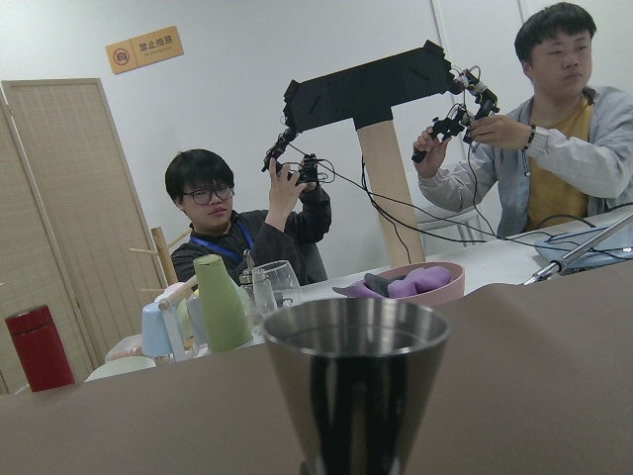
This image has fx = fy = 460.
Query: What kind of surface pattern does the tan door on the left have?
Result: A woven, bamboo-like texture
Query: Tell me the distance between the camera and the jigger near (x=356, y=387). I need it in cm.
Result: 13 centimeters, roughly.
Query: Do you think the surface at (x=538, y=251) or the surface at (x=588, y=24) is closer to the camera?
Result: That would be the surface at (x=538, y=251).
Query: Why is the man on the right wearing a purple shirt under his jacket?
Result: His shirt is actually yellow
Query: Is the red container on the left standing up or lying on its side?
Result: The red container is standing upright.
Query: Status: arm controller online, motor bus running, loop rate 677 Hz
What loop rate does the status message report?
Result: 677 Hz
